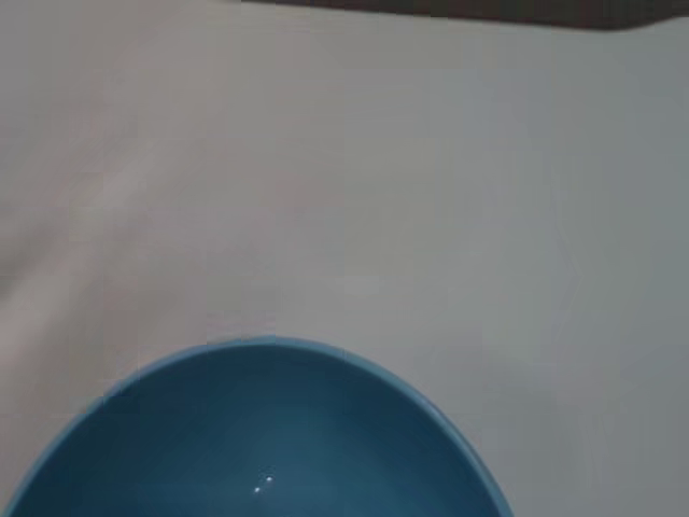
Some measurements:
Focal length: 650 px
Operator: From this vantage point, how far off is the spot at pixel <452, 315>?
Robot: 0.322m
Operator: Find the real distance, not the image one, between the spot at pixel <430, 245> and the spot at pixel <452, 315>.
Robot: 0.042m
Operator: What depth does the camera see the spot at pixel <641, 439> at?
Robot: 0.285m
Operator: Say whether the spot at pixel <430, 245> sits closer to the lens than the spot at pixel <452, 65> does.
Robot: Yes
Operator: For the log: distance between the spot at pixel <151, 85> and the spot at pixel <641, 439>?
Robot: 0.351m
